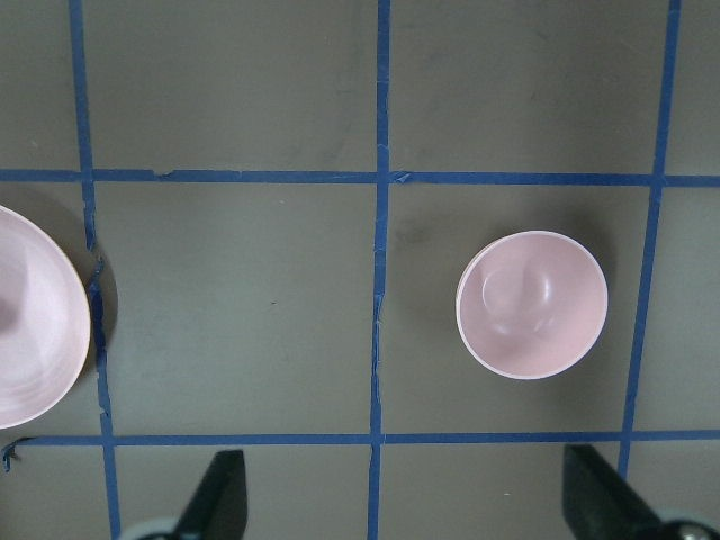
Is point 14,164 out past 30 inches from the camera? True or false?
False
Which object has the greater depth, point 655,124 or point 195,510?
Looking at point 655,124 and point 195,510, the one further back is point 655,124.
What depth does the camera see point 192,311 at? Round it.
From where the picture was taken, point 192,311 is about 18 inches away.
